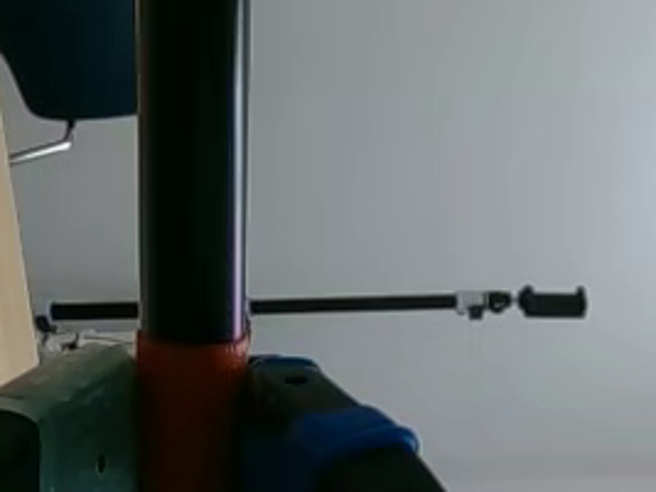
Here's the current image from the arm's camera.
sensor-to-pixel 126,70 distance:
1.1 m
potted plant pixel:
no potted plant in this image
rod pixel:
195,75
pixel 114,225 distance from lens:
1.8 m
